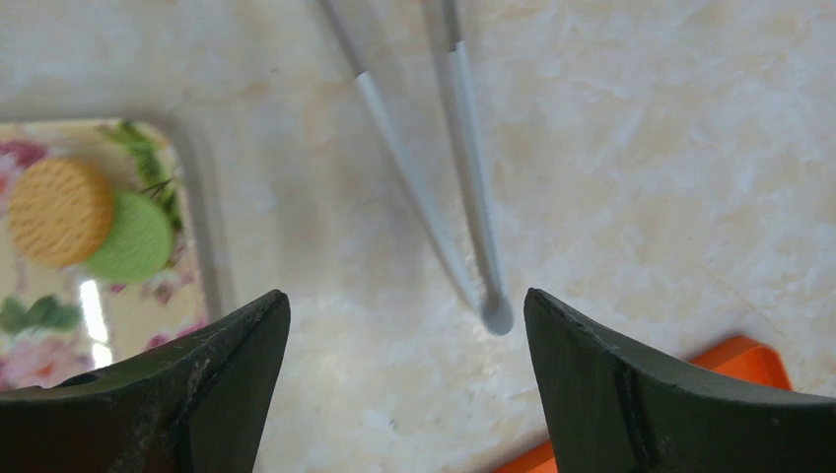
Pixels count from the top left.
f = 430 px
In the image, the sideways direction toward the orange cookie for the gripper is left.
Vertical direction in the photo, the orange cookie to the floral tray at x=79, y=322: down.
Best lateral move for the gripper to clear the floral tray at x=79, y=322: right.
